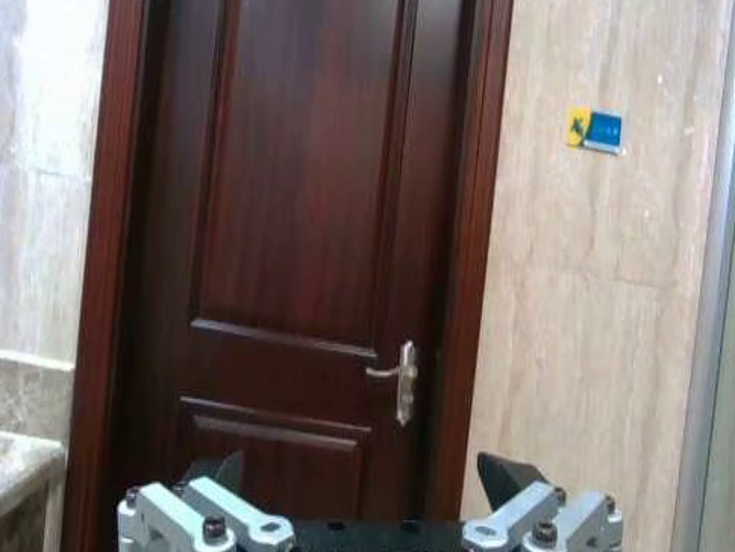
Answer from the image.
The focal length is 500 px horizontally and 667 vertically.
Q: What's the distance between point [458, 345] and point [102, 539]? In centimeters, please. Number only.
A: 81.2
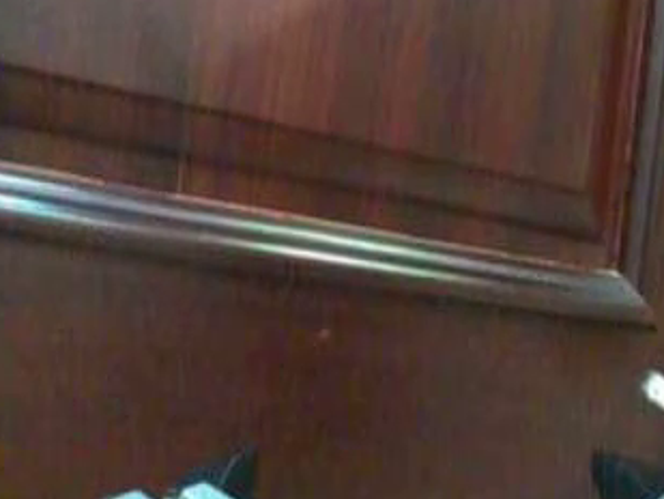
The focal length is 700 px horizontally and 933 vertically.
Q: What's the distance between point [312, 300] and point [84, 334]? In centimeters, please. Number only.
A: 9.0
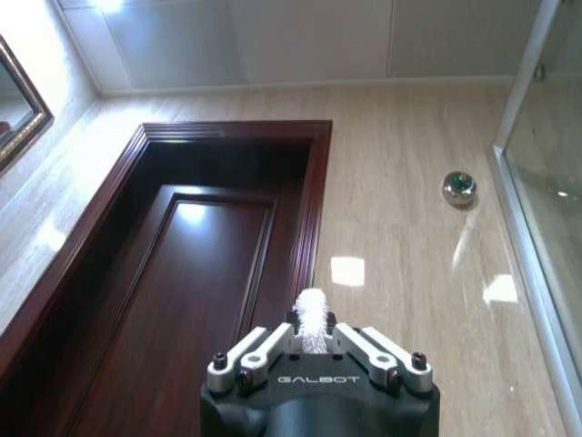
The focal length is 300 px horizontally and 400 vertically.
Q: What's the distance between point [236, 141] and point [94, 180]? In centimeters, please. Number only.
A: 57.0
